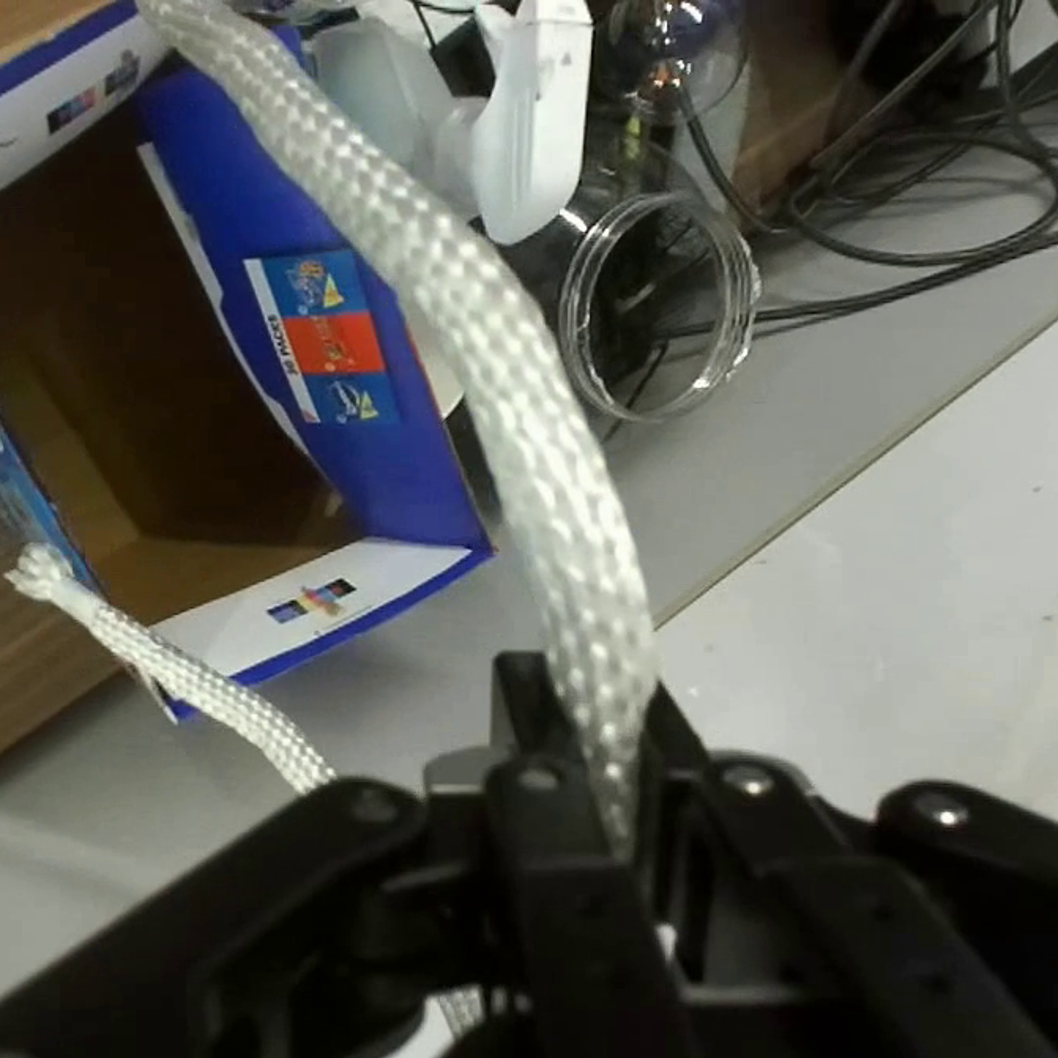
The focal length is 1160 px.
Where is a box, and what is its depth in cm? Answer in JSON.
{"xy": [155, 325], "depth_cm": 63.7}
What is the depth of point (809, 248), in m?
0.814
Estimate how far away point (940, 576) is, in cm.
51.4
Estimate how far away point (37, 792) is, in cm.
66.2
